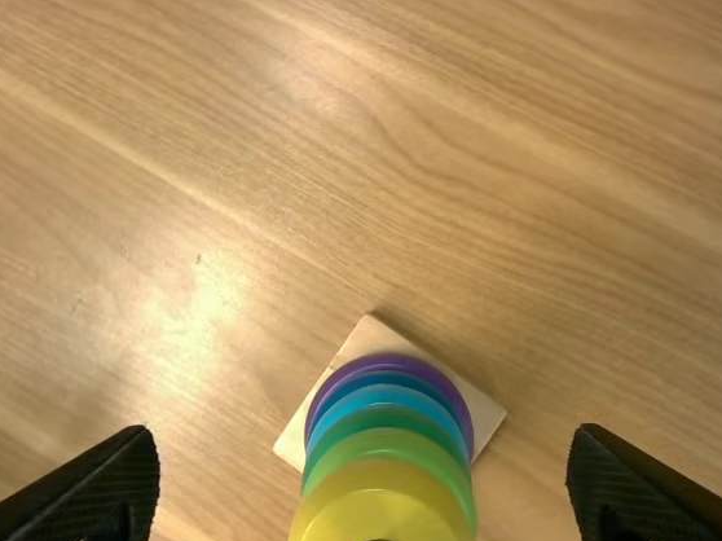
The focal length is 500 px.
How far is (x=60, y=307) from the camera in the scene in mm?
278

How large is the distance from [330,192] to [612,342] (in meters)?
0.17

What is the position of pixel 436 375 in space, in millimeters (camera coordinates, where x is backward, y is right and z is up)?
(-229, 34, -48)

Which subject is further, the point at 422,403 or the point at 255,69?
the point at 255,69

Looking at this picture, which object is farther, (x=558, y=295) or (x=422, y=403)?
(x=558, y=295)

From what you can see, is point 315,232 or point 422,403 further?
point 315,232

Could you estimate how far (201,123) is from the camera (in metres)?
0.28

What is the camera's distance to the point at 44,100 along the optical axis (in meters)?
0.28

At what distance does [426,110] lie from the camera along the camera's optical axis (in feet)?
0.87

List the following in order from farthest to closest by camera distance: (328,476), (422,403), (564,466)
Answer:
(564,466), (422,403), (328,476)

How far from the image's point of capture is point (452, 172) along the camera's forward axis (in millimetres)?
264

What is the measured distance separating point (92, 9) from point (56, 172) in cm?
9.5

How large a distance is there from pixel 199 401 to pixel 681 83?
0.995ft

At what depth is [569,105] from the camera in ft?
0.85

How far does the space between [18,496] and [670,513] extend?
0.09 meters

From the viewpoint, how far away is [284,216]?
27.0 centimetres

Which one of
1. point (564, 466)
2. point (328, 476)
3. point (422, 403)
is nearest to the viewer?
point (328, 476)

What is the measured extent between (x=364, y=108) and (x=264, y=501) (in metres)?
0.22

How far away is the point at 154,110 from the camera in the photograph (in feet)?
0.91

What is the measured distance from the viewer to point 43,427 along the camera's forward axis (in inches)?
10.90

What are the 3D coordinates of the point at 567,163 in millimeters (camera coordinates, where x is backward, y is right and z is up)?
(-260, 107, 55)

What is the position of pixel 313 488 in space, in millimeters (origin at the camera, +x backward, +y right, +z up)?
(-142, -13, -62)

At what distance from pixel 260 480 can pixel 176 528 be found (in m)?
0.05
